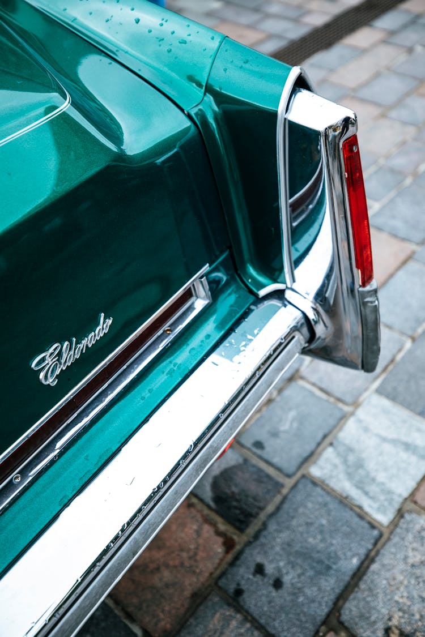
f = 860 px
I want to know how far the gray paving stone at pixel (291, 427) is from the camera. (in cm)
Estimated at 172 centimeters.
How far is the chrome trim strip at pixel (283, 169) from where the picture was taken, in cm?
Its depth is about 127 centimeters.
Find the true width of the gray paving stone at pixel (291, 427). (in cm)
The gray paving stone at pixel (291, 427): about 18 centimeters.
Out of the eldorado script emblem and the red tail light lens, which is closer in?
The closer one is the eldorado script emblem.
